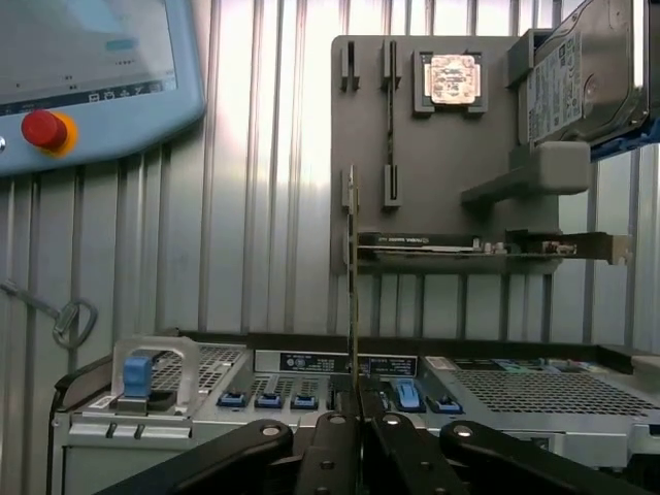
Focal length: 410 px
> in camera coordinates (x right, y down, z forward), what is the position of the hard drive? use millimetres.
171, -107, 268
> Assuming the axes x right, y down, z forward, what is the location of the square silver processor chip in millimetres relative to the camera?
111, -158, 354
